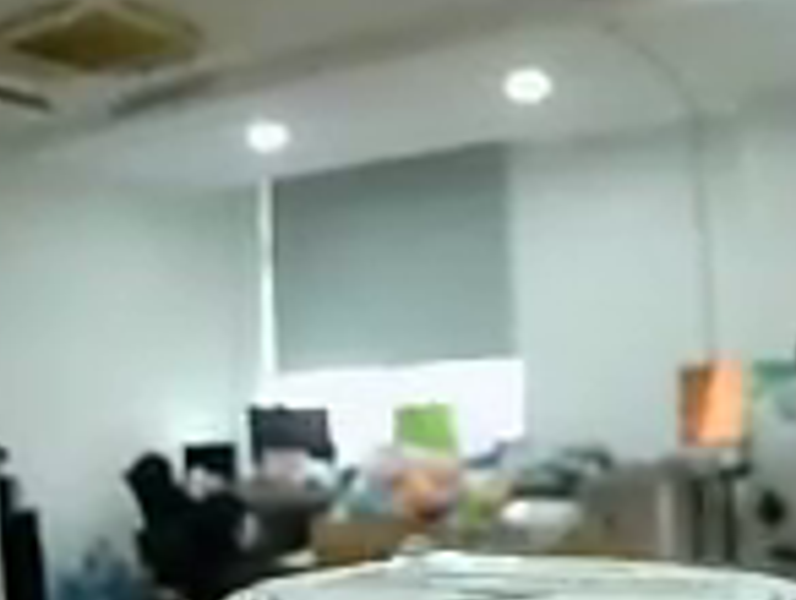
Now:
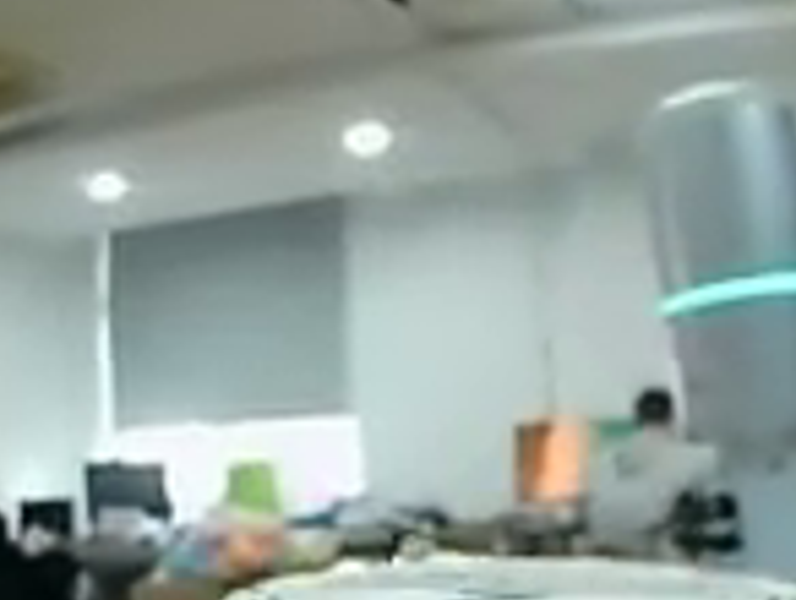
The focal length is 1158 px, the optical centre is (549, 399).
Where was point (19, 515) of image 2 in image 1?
[183, 459]
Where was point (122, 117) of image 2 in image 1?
[281, 69]
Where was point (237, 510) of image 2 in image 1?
[411, 449]
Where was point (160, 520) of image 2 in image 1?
[325, 462]
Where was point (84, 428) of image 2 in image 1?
[248, 373]
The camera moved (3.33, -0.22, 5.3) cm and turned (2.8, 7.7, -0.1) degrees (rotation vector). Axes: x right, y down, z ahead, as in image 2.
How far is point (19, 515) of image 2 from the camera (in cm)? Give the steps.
In image 1: (183, 459)
Lens distortion: too large to triangulate
Depth: about 570.9 cm
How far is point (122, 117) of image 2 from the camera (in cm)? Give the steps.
In image 1: (281, 69)
Lens distortion: too large to triangulate
Depth: about 451.8 cm
